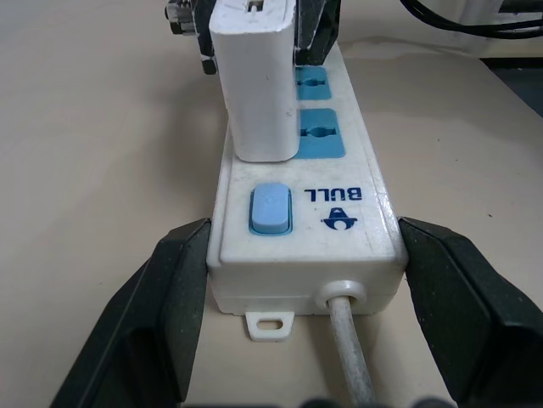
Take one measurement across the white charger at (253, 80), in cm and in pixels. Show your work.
Physical size ≈ 2.2 cm
Opposite edges: (221, 81), (295, 80)
Size in the image = √((295 − 221)² + (81 − 80)²) = 74 px
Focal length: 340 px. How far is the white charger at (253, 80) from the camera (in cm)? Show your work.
Depth = focal length × physical size ÷ size in the image = 340 × 2.2 ÷ 74 = 10.1 cm
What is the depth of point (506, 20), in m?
0.239
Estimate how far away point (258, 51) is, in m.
0.091
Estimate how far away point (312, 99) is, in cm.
15.3
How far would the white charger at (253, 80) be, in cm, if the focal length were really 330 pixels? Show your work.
Depth = focal length × physical size ÷ size in the image = 330 × 2.2 ÷ 74 = 9.8 cm
